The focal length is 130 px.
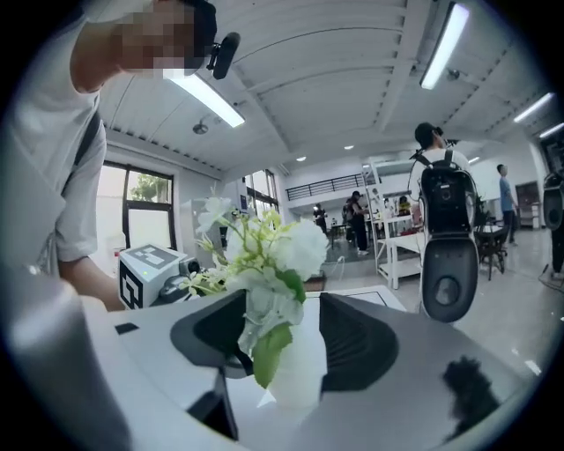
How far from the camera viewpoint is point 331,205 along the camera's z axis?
4.694 meters

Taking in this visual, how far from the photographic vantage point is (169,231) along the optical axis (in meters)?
2.180

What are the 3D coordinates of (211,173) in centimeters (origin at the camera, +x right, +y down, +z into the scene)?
(-180.1, -133.1, 293.1)

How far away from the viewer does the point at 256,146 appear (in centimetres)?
254.3

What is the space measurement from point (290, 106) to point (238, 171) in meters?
2.032

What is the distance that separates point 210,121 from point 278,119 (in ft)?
3.620

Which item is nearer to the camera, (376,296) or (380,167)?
(376,296)

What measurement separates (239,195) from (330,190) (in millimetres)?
3142

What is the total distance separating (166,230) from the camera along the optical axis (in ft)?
6.987

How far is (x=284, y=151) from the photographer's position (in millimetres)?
2693

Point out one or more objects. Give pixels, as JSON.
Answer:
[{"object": "vase", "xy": [300, 378]}]

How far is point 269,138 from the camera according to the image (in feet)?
7.696

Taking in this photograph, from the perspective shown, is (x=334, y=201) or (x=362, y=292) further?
(x=334, y=201)

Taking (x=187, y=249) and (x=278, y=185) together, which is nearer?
(x=187, y=249)

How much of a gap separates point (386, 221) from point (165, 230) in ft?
12.540

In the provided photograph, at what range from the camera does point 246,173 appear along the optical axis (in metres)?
3.079

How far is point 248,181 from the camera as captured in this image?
14.650 feet

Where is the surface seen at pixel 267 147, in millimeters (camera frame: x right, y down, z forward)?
(-355, -1726, 2638)
